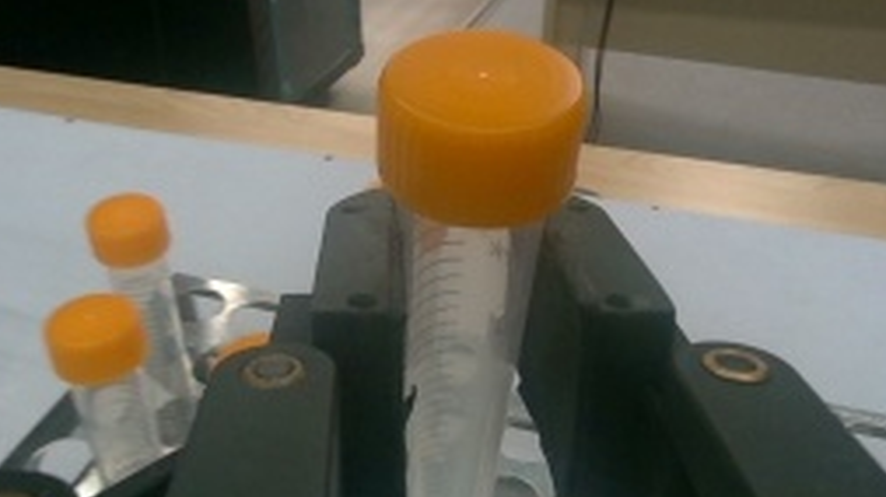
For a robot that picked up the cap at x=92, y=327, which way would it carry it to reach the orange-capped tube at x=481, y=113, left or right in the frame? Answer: right
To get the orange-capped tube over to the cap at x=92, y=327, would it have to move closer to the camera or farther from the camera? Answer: farther
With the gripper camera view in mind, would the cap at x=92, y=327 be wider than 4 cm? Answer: no
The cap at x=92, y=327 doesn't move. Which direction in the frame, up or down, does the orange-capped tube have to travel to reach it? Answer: down
